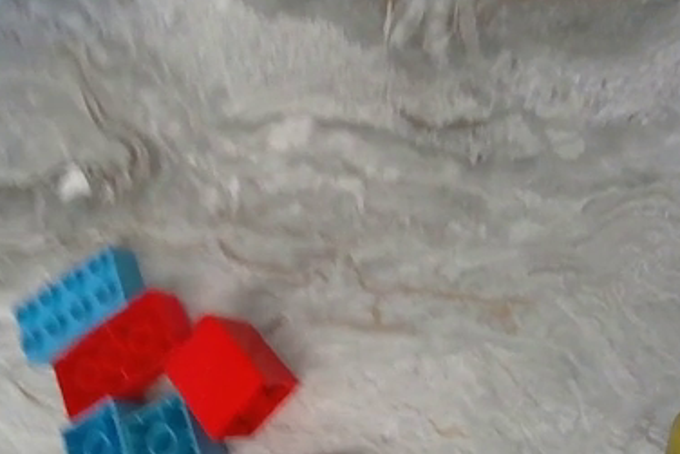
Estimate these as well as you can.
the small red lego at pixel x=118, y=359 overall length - 0.069 meters.
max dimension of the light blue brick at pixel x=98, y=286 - 0.067 meters.
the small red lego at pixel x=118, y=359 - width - 0.036 meters.
